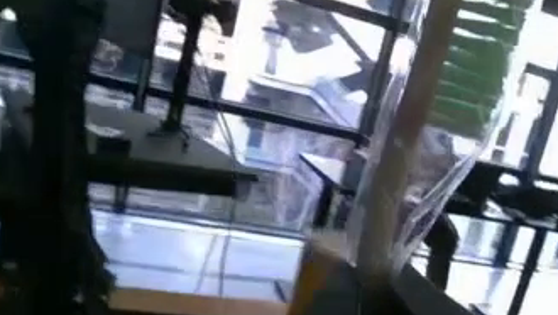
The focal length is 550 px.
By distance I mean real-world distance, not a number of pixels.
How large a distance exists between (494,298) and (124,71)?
274.9 cm

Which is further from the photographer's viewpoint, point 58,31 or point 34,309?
point 34,309

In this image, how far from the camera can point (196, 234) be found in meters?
3.529

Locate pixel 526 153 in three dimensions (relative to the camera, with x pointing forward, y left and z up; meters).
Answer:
(4.202, -1.967, 0.033)

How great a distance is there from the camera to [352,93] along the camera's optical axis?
368.6cm

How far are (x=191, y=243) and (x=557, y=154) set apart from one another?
116.71 inches

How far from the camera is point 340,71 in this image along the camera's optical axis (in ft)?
11.989

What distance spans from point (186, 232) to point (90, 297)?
2.889 meters

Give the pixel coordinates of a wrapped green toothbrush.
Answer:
(469,27)

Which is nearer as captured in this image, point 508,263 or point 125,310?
point 125,310

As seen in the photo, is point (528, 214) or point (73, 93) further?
point (528, 214)

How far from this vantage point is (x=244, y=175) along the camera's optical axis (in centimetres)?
118.3

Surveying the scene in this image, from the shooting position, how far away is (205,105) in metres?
3.593

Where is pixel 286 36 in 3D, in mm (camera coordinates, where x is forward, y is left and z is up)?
(3566, -57, 770)

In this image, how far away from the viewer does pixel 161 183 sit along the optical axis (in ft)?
3.545

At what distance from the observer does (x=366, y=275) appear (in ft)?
0.307

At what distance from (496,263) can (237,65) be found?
98.43 inches

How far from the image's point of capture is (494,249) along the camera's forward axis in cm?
413.4
